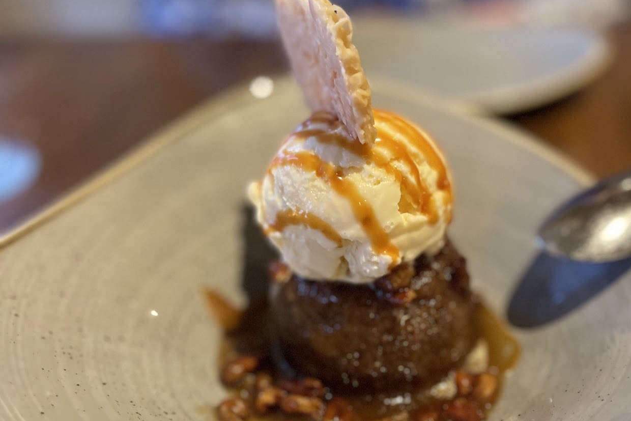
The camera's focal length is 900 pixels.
distance between the vanilla ice cream scoop at column 354, row 199 and the dessert on plate at column 357, row 267: 1 in
width (the vanilla ice cream scoop at column 354, row 199): 2 in
